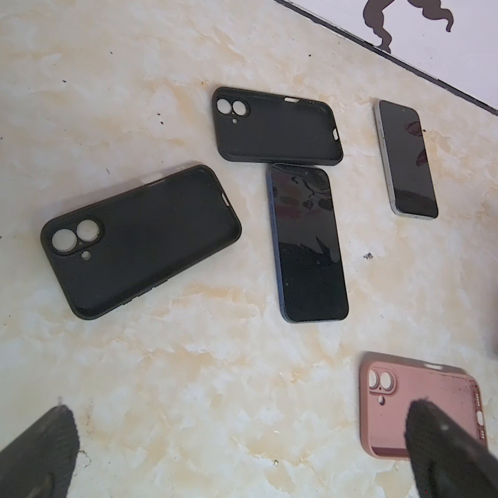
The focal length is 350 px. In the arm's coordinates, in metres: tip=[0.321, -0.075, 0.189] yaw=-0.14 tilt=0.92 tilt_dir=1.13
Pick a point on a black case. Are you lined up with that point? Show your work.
Black case: at (140, 240)
Where the gripper would land, going straight down: (143, 404)
Gap right in the image ≈ -0.015 m
Gap up in the image ≈ 0.111 m
Image right, in the arm's axes = (cos(yaw), sin(yaw)) = (cos(-0.14), sin(-0.14)) = (0.990, -0.140)
Image up, in the arm's axes = (-sin(yaw), cos(yaw)) = (0.140, 0.990)
Move = gap right × image right + gap up × image up = -0.015 × (0.990, -0.140) + 0.111 × (0.140, 0.990) = (0.001, 0.112) m
New position = tip + move = (0.321, -0.075) + (0.001, 0.112) = (0.322, 0.037) m
Length of the move = √(0.001² + 0.112²) = 0.112 m
Lined up (within 0.02 m)? 0.112 ≥ 0.02, so no
